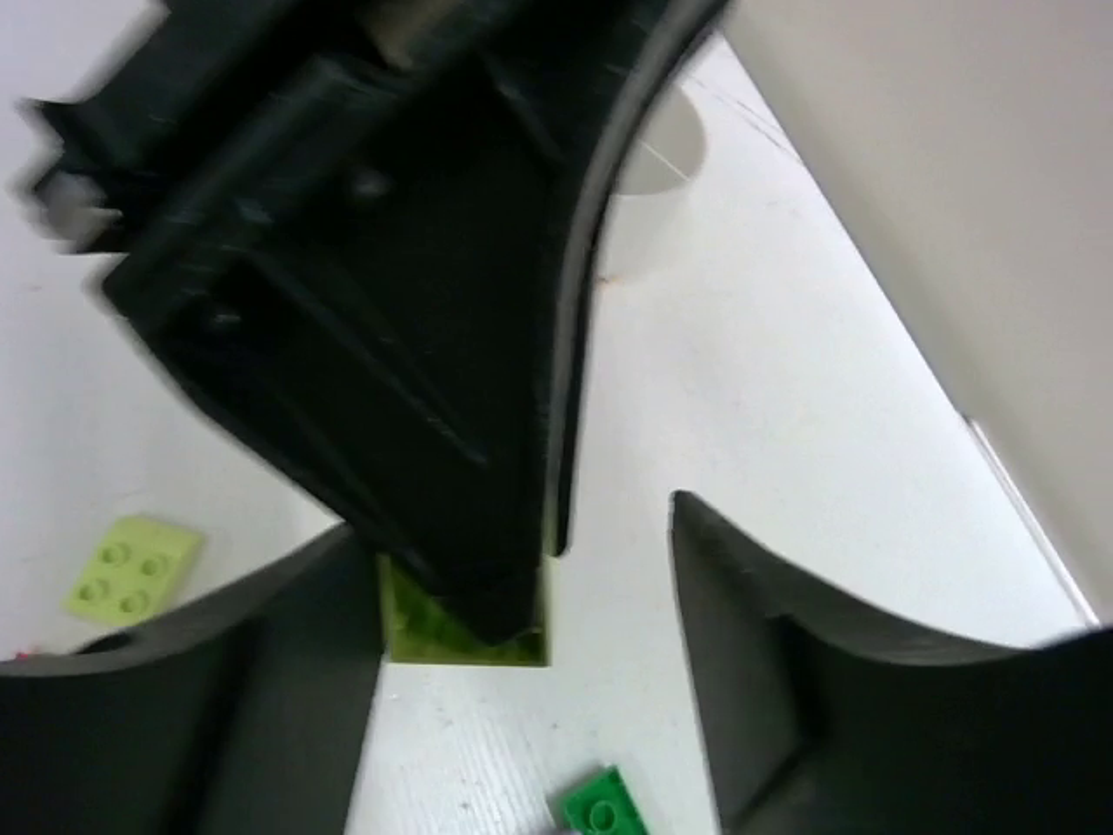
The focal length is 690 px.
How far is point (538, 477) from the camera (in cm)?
11.2
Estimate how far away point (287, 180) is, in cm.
8.6
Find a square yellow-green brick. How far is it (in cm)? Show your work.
Location: (129, 581)
Opposite edges: (105, 624), (163, 522)
Apparent size = √((163 − 105)² + (624 − 522)²) = 117 px
True size ≈ 4.7 cm
Depth = focal length × true size ÷ apparent size = 690 × 4.7 ÷ 117 = 27.7 cm
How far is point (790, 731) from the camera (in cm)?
7.4
